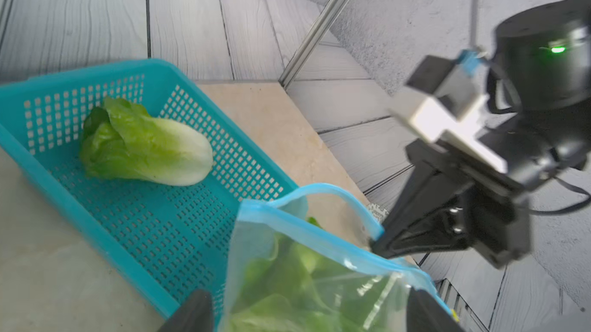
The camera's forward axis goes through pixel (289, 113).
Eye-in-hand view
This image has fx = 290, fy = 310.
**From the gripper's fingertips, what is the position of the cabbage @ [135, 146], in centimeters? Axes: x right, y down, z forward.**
(-20.5, -3.4, 25.9)

